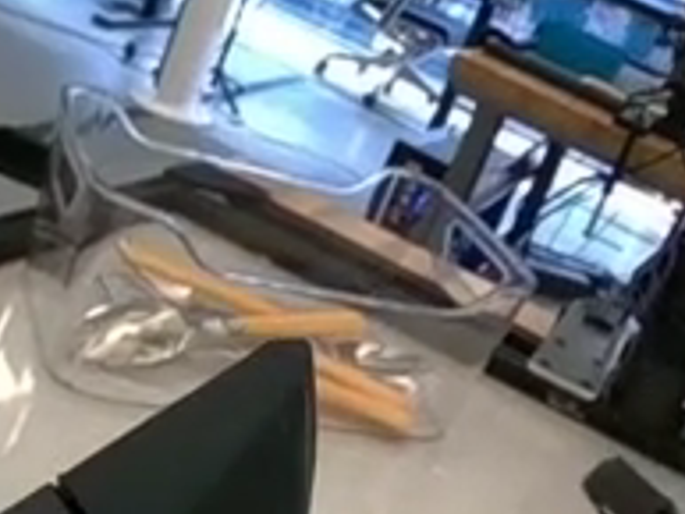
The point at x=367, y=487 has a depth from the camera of 0.59 m.
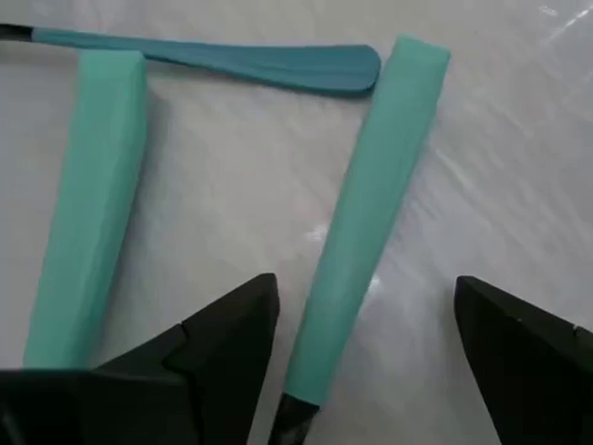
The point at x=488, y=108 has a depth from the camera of 0.13 m.
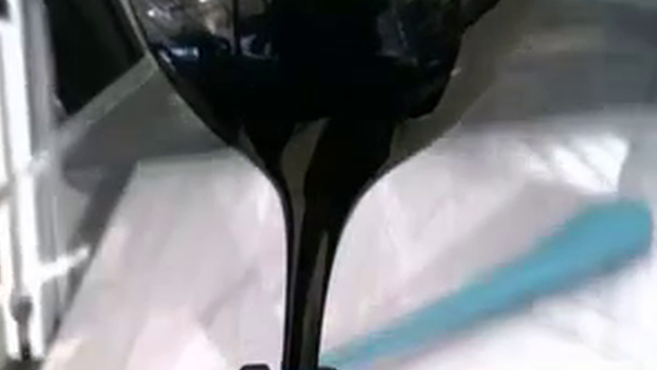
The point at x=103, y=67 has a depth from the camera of 0.29 m.
